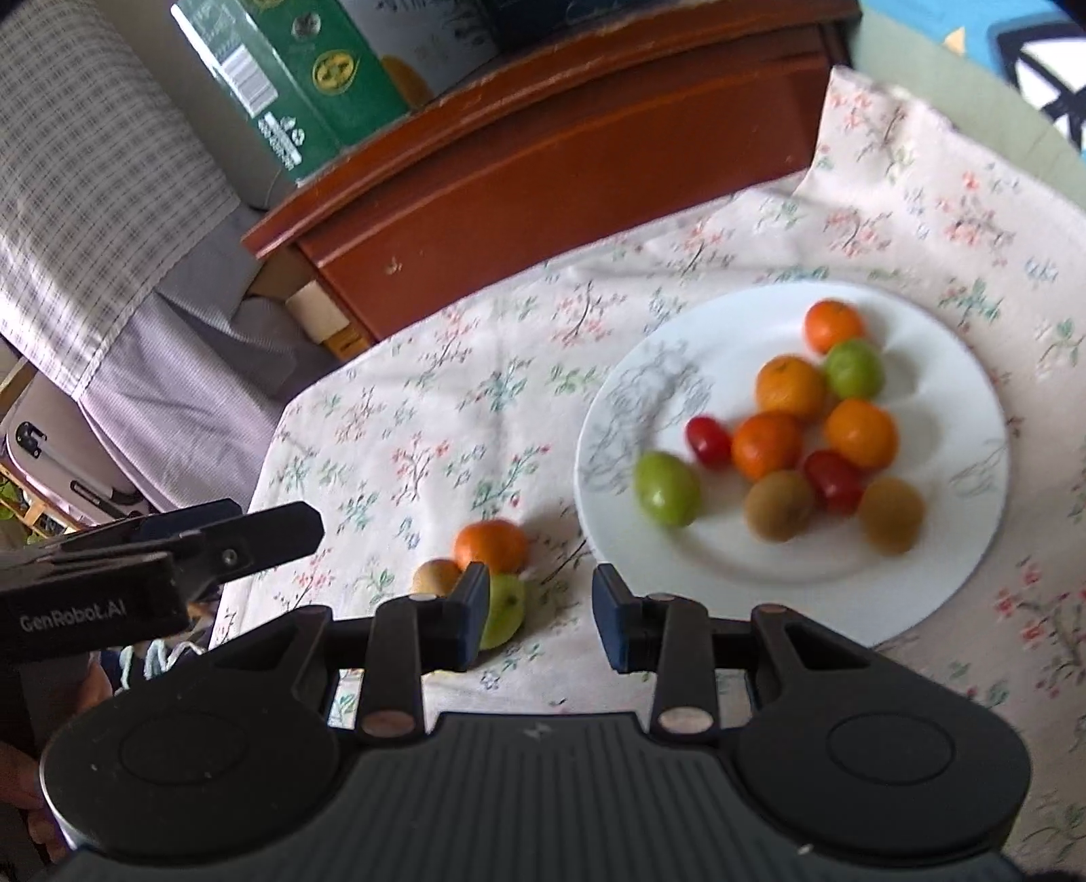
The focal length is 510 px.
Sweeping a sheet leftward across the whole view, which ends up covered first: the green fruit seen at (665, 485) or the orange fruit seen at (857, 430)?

The orange fruit.

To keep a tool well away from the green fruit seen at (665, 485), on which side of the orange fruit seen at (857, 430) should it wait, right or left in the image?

Right.

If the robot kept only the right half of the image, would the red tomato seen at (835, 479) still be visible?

Yes.

